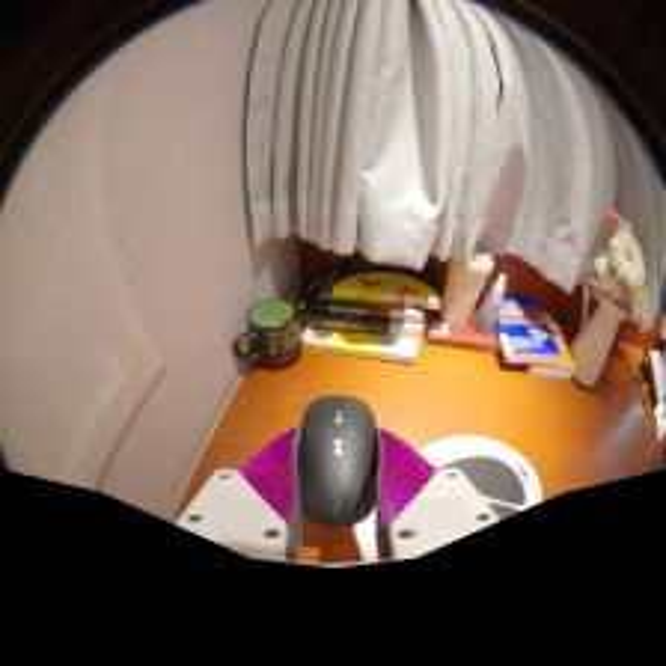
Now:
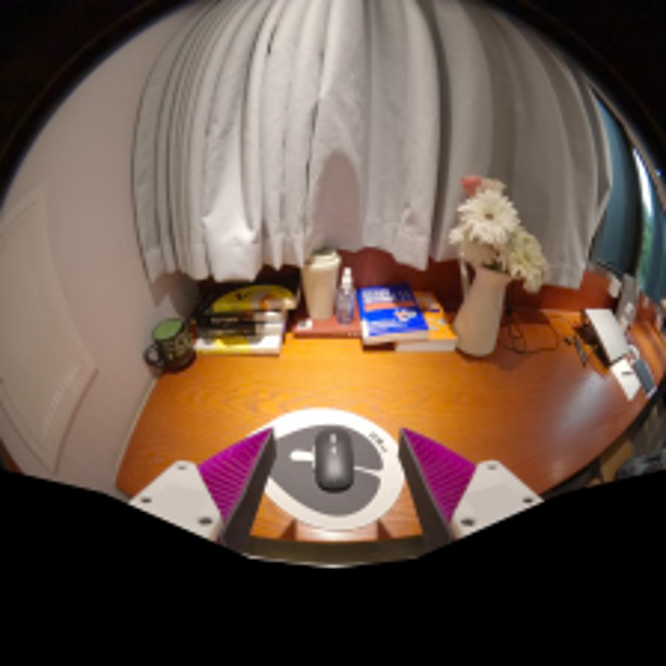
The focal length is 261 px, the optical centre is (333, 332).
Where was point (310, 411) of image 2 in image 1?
[461, 439]
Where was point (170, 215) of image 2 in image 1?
[296, 162]
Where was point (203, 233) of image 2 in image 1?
[361, 192]
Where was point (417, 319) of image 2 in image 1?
[551, 341]
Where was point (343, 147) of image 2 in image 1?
[523, 143]
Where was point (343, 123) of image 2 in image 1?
[522, 119]
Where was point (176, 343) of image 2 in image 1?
[286, 334]
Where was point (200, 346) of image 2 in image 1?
[309, 339]
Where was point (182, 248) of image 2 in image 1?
[315, 207]
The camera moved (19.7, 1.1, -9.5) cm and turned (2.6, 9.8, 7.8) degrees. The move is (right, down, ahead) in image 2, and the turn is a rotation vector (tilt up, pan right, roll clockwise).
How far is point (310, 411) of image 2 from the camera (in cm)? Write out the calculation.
Match in image 1: (461, 439)
Lens distortion: too large to triangulate
Depth by eye ≈ 45.4 cm
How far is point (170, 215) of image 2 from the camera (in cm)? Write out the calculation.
Match in image 1: (296, 162)
Lens distortion: too large to triangulate
Depth by eye ≈ 43.5 cm
